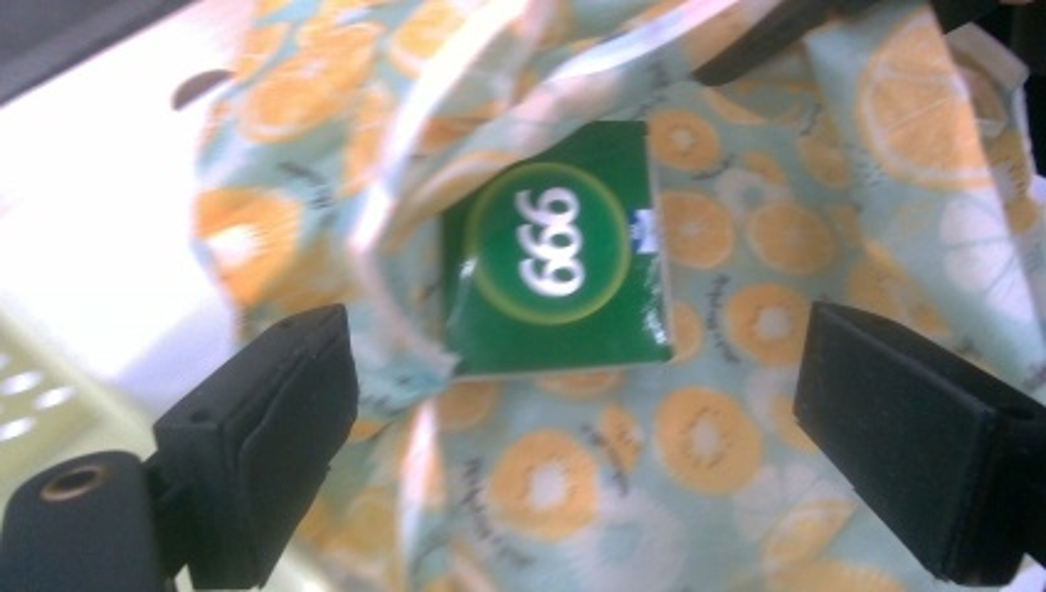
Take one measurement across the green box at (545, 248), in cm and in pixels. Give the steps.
Actual span ≈ 7.0 cm
Edges: (445, 257), (656, 239)
Apparent span = sqrt((656 - 445)^2 + (257 - 239)^2) = 212 px
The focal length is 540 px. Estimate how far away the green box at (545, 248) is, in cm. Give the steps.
Depth = focal length * actual span / apparent span = 540 * 7.0 / 212 = 17.8 cm
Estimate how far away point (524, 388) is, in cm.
23.8
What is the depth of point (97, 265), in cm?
25.6
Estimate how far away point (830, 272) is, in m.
0.28
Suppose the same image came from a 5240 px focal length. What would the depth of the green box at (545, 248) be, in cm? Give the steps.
Depth = focal length * actual span / apparent span = 5240 * 7.0 / 212 = 173.0 cm
